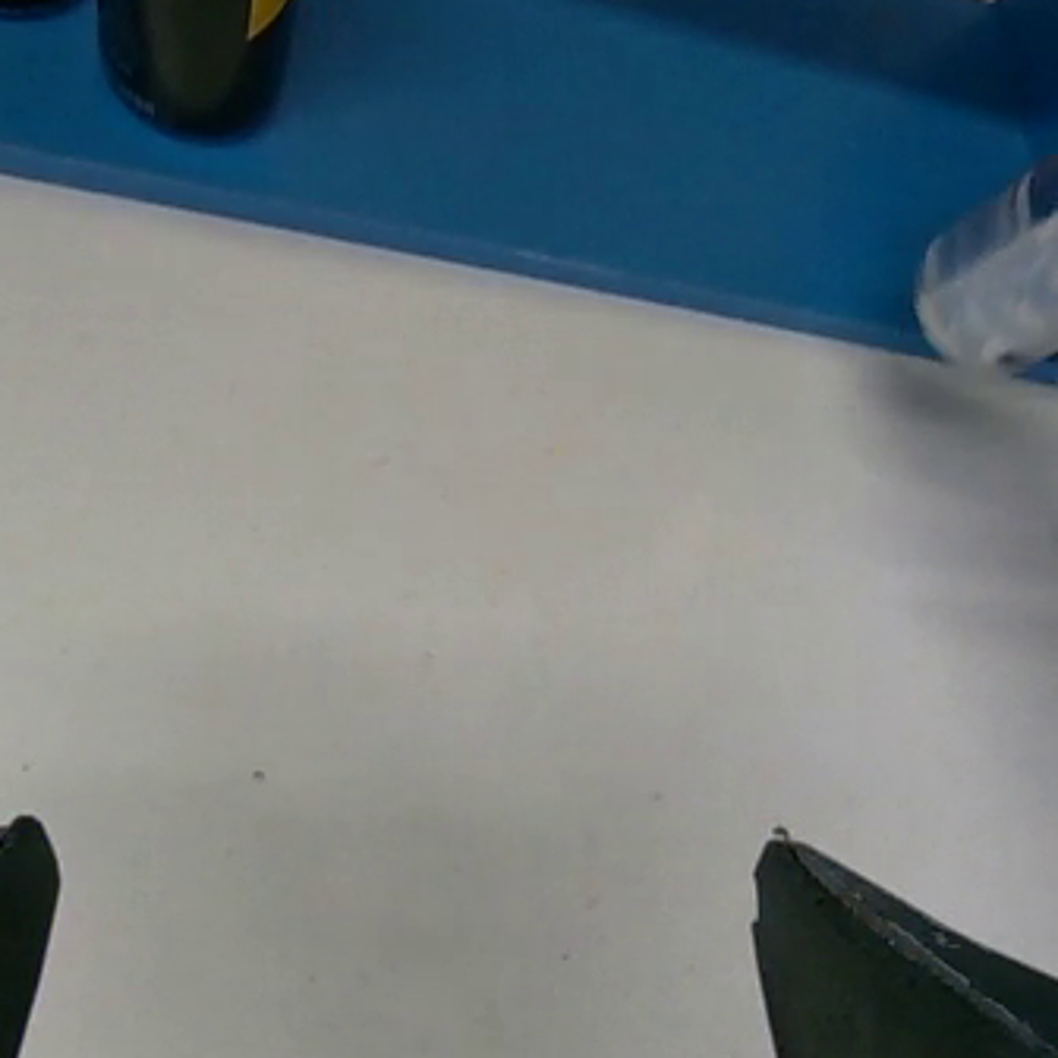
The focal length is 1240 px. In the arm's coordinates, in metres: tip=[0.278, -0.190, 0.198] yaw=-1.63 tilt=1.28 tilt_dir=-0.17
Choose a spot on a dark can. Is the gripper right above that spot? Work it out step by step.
Dark can: at (190, 23)
Spot straight below the gripper: (157, 1037)
Error right in the image ~ -0.030 m (measured parallel to the ground, though from here the point appears right of the landing spot)
Error up in the image ~ 0.263 m
Image right, in the arm's axes = (cos(yaw), sin(yaw)) = (cos(-1.63), sin(-1.63)) = (-0.059, -0.998)
Image up, in the arm's axes = (-sin(yaw), cos(yaw)) = (0.998, -0.059)
Move = error right * image right + error up * image up = -0.030 * (-0.059, -0.998) + 0.263 * (0.998, -0.059) = (0.264, 0.014) m
Goal = tip + move = (0.278, -0.190) + (0.264, 0.014) = (0.542, -0.176) m
Distance to move = sqrt(0.264**2 + 0.014**2) = 0.264 m
Lined up (within 0.02 m)? 0.264 >= 0.02, so no
